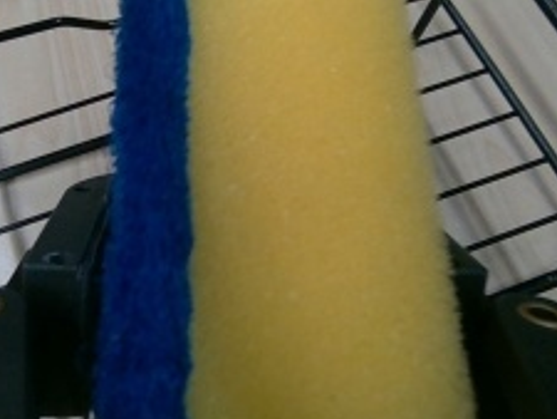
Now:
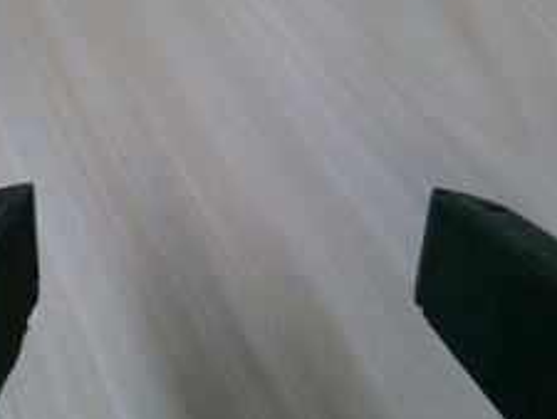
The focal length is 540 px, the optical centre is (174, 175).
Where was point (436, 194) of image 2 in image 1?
on the gripper
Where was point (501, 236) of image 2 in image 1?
on the gripper
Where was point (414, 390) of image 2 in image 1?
out of view
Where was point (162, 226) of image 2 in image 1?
out of view
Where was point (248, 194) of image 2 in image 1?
out of view
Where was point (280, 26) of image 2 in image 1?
out of view
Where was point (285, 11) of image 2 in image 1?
out of view
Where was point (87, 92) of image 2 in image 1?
out of view
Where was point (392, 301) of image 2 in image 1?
out of view
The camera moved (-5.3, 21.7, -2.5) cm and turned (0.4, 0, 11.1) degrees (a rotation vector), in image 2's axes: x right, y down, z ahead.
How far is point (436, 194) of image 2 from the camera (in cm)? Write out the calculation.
Match in image 1: it moves with the camera, so can't triangulate
Estimated depth ≈ 9.1 cm
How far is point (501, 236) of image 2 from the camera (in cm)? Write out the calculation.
Match in image 1: it moves with the camera, so can't triangulate
Estimated depth ≈ 7.7 cm
